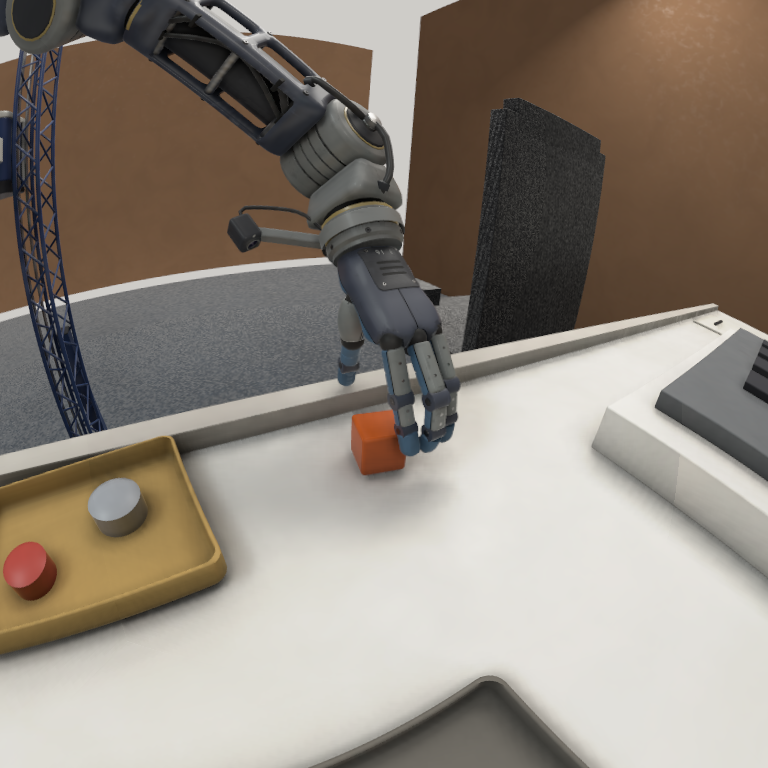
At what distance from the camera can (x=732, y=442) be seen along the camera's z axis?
0.734ft

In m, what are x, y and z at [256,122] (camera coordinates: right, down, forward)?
(-1.545, -3.168, 3.672)

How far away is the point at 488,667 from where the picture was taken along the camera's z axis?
146 millimetres

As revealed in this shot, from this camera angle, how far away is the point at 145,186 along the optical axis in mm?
3369

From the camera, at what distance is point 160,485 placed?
23.3 centimetres

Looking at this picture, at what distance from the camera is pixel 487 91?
2456mm

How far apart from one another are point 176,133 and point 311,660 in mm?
4928

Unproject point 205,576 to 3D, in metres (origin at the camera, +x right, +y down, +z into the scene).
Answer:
(-0.094, 0.101, 0.167)

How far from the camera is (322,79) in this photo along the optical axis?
0.719 ft

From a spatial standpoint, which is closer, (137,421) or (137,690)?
(137,690)

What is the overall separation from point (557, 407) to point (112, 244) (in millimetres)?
4855

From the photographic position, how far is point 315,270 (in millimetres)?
4254

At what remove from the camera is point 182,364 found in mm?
2013

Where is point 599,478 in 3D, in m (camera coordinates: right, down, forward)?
(0.179, 0.078, 0.274)

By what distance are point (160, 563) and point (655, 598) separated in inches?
11.95

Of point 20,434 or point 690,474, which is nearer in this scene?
point 690,474

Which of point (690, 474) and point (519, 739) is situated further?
point (690, 474)

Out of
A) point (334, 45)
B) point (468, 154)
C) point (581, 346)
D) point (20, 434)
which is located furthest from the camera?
point (334, 45)

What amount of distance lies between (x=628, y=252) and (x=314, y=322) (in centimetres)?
220.9

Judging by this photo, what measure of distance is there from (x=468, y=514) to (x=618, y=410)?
165 millimetres

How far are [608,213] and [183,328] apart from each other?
304.4cm

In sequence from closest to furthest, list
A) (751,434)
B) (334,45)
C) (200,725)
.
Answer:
(200,725) → (751,434) → (334,45)

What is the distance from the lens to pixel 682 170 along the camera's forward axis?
4.792ft
